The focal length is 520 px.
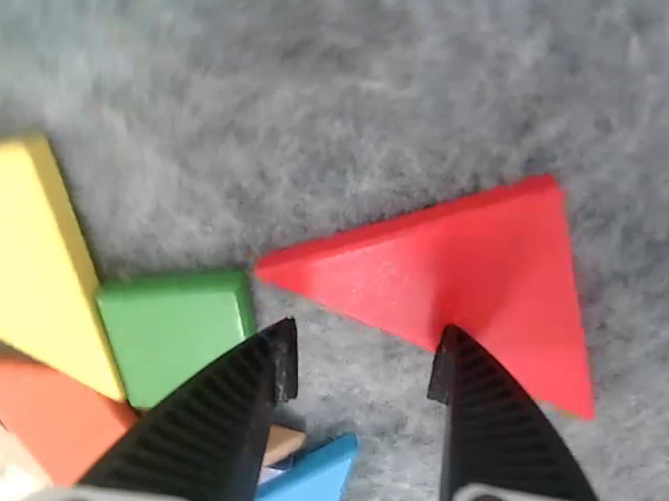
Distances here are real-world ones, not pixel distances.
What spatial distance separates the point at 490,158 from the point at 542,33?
2.5 centimetres

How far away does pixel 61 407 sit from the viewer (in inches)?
5.43

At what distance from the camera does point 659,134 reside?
4.14 inches

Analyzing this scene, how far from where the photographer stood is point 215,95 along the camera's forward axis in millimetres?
105

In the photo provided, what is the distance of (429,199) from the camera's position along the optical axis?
114mm

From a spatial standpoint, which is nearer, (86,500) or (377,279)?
(86,500)

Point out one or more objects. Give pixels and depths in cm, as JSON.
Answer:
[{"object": "red triangle", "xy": [463, 276], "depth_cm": 11.6}, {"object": "green square", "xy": [171, 327], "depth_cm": 12.4}]

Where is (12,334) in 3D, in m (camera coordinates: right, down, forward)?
(-0.080, 0.021, 0.128)

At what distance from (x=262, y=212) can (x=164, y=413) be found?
0.157 ft

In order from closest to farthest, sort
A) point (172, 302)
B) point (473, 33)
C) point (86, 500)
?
point (86, 500) < point (473, 33) < point (172, 302)

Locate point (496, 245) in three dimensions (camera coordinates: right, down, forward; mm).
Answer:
(34, -1, 112)

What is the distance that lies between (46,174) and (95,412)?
6.6 cm

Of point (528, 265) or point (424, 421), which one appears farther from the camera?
point (424, 421)

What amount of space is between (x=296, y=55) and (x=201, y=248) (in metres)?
0.05

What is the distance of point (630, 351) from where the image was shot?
131 mm

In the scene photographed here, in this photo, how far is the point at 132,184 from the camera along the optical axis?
0.12 metres

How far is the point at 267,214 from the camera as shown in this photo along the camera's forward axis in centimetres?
11.8

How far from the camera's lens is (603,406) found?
140 mm
